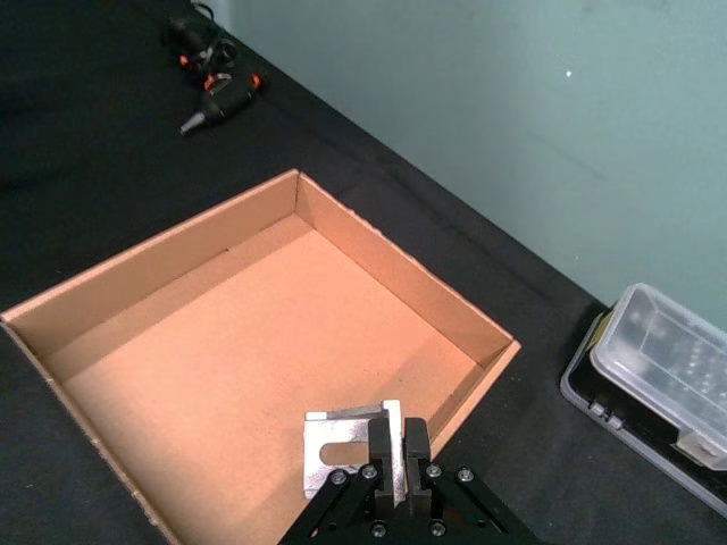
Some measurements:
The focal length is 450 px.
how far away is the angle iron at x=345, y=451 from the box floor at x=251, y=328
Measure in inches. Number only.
3.8
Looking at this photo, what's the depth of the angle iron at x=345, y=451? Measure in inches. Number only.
9.8
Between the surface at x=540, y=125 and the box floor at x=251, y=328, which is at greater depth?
surface at x=540, y=125
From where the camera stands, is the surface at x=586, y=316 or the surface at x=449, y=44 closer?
surface at x=586, y=316
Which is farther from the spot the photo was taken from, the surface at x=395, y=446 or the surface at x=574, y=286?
surface at x=574, y=286
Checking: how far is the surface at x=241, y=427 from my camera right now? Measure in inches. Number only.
9.7
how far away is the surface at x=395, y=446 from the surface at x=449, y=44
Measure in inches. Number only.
24.5
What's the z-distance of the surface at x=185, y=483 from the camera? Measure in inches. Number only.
8.8
